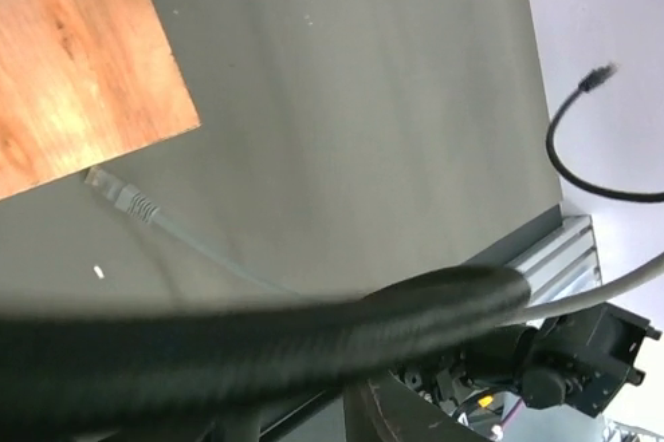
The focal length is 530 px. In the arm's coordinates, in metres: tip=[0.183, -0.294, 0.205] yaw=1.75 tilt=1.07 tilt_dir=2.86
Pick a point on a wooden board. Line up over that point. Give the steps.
Wooden board: at (15, 74)
Going straight down, the gripper lands at: (92, 325)
Offset right in the image ≈ -0.045 m
Offset up in the image ≈ 0.128 m
Image right, in the arm's axes = (cos(yaw), sin(yaw)) = (cos(1.75), sin(1.75)) = (-0.178, 0.984)
Image up, in the arm's axes = (-sin(yaw), cos(yaw)) = (-0.984, -0.178)
Move = offset right · image right + offset up · image up = -0.045 · (-0.178, 0.984) + 0.128 · (-0.984, -0.178) = (-0.118, -0.067) m
Target = tip + move = (0.183, -0.294) + (-0.118, -0.067) = (0.065, -0.361) m
Distance to move = √((-0.118)² + (-0.067)²) = 0.136 m
Lined up already (within 0.02 m)? 0.136 ≥ 0.02, so no
